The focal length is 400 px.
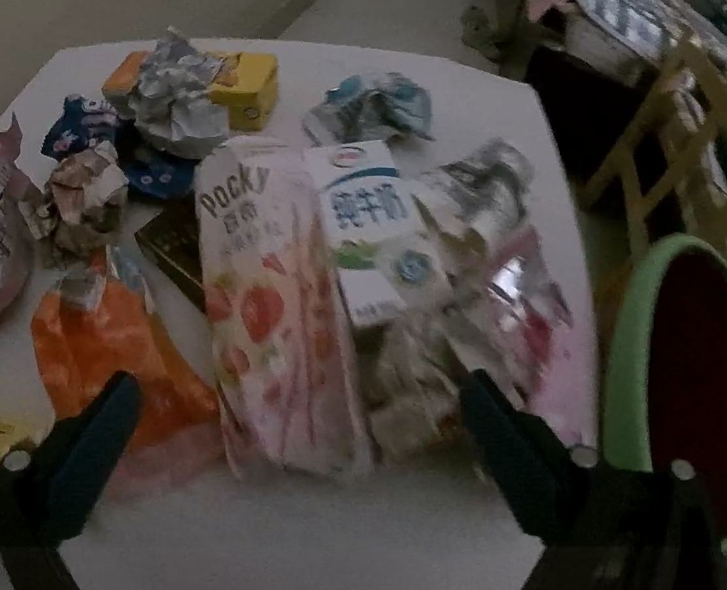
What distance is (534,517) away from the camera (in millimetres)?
73

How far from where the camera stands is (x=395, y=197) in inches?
8.21

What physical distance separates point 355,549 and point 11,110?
1.576 ft

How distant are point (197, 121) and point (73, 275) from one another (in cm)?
12.2

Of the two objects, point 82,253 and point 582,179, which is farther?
point 582,179

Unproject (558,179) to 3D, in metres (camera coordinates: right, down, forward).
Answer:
(0.161, -0.088, 0.289)

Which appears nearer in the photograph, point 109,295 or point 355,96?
point 109,295

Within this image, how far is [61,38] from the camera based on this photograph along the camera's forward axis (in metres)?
0.388

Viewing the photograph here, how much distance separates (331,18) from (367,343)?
4.587ft

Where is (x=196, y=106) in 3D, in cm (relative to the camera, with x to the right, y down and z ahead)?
(-9.5, -10.9, 20.0)

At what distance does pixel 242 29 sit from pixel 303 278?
1046 millimetres

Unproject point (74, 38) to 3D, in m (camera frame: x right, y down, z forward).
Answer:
(-0.443, -0.404, 0.414)

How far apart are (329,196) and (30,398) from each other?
0.679 ft

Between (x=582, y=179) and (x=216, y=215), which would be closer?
(x=216, y=215)

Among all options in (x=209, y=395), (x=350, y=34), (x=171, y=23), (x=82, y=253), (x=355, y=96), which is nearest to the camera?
(x=209, y=395)

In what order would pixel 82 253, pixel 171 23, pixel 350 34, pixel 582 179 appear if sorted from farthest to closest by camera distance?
pixel 350 34
pixel 582 179
pixel 171 23
pixel 82 253

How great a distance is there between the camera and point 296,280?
0.557 ft

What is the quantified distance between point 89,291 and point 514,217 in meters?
0.209

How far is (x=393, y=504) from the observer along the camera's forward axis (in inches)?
7.01

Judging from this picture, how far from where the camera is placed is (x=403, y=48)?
111.6 centimetres

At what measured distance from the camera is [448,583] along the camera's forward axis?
0.532 feet

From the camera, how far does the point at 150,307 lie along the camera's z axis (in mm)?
171

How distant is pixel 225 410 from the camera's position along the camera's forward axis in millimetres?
160
